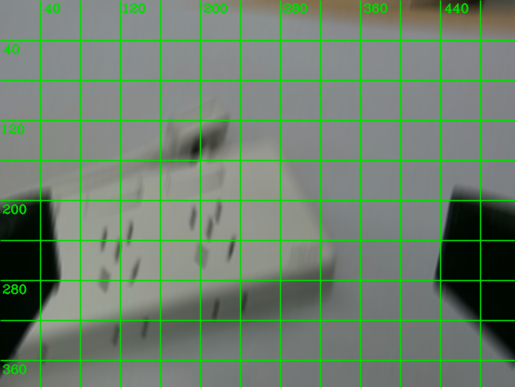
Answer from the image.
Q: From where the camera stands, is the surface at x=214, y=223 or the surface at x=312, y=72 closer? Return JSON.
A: {"result": "surface at x=214, y=223"}
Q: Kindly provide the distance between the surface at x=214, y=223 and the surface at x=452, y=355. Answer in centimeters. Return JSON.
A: {"result_cm": 11.2}
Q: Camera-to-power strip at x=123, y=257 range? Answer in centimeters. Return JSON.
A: {"result_cm": 18.2}
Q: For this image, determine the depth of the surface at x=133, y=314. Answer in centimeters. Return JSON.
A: {"result_cm": 16.5}
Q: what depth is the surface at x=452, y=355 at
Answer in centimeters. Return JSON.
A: {"result_cm": 17.6}
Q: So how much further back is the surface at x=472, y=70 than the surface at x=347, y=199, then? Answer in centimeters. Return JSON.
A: {"result_cm": 8.7}
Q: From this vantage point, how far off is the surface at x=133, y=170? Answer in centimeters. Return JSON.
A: {"result_cm": 25.7}
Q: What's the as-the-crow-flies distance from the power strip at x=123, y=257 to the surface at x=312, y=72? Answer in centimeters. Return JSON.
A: {"result_cm": 22.2}
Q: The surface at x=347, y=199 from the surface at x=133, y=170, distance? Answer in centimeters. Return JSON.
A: {"result_cm": 13.3}
